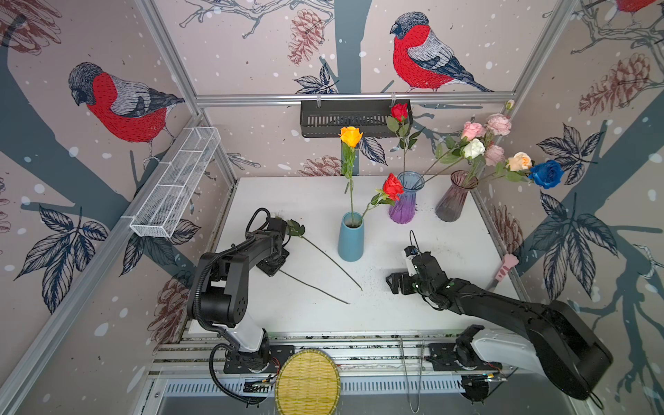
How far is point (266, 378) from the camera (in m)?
0.718
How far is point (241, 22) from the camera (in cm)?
79.8
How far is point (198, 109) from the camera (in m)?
0.973
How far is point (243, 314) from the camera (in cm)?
50.6
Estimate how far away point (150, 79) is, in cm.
79.1
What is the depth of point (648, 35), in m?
0.539
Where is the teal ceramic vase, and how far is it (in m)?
(351, 240), 0.853 m
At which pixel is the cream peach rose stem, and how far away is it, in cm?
(515, 168), 69.0 cm
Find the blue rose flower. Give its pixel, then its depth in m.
(547, 174), 0.642 m
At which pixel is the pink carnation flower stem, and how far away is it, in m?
(494, 155), 0.863 m
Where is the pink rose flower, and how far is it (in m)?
(471, 131), 0.775 m
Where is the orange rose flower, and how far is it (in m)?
(349, 136), 0.733 m
